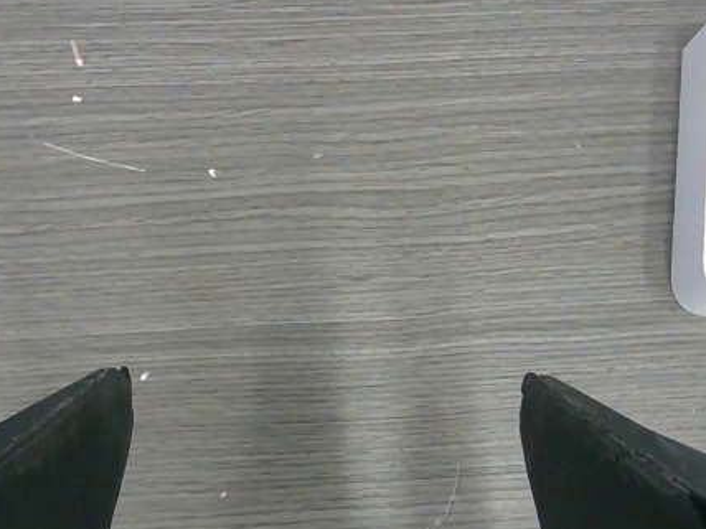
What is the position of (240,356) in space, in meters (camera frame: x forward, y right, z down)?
(0.230, -0.037, 0.030)

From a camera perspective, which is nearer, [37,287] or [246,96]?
[37,287]

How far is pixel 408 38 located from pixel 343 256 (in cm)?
8.6

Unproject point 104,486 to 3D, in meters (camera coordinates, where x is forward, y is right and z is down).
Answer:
(0.131, -0.047, 0.042)

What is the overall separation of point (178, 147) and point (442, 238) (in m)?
0.10

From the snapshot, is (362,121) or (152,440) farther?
(362,121)

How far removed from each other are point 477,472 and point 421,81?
13.7 cm

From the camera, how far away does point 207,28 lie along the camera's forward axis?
261 mm

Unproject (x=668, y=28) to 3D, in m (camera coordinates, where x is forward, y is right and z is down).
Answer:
(0.271, 0.117, -0.087)

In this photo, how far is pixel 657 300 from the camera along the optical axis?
24.2 cm

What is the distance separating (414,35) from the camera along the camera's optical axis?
26.5 cm

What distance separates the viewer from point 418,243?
0.24m

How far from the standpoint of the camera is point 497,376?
0.23 meters

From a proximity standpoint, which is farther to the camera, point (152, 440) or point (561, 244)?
point (561, 244)

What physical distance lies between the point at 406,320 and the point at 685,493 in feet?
0.51

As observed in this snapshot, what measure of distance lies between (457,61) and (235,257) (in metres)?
0.11

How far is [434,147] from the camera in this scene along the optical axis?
0.25m

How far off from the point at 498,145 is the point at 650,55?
69 millimetres

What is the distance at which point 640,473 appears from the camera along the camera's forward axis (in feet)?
0.30

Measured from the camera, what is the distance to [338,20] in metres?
0.27

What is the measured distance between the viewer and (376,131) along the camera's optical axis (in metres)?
0.25
